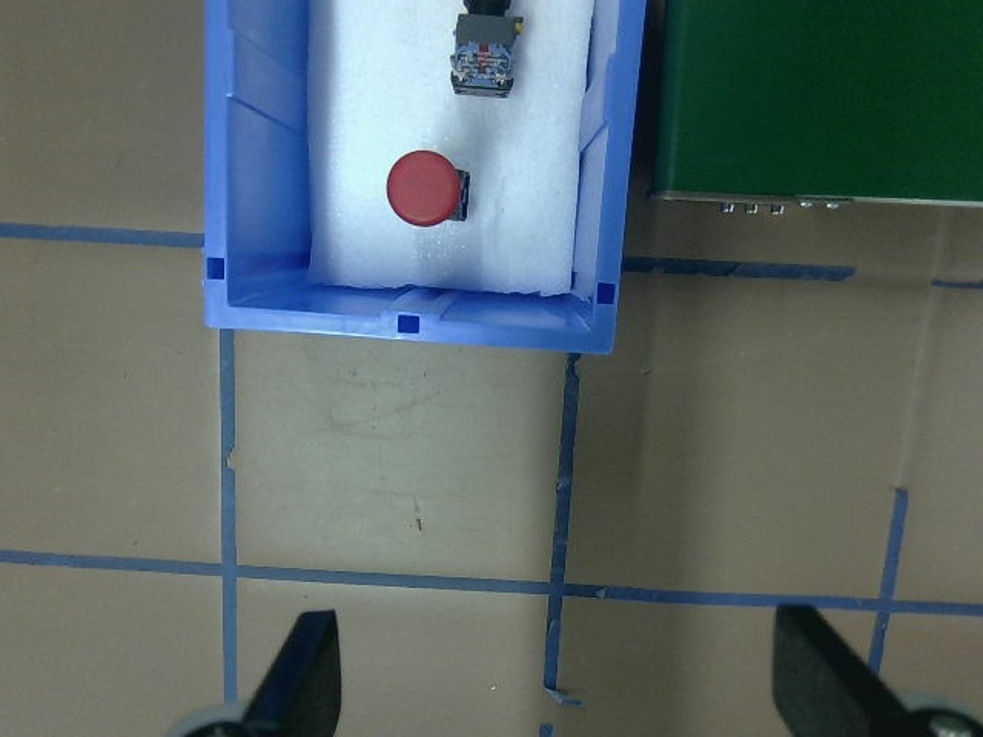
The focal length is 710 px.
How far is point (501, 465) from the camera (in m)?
0.505
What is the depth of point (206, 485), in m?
0.511
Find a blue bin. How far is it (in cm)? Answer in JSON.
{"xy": [257, 195], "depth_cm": 37.3}
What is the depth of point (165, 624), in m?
0.531
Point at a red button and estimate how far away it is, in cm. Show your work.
Position in the image: (424, 183)
Edge pixels: (423, 151), (423, 226)
Span in pixels = 226 − 151 = 75 px
True span ≈ 3.8 cm
Depth = focal length × true span / span in pixels = 710 × 3.8 / 75 = 36.0 cm
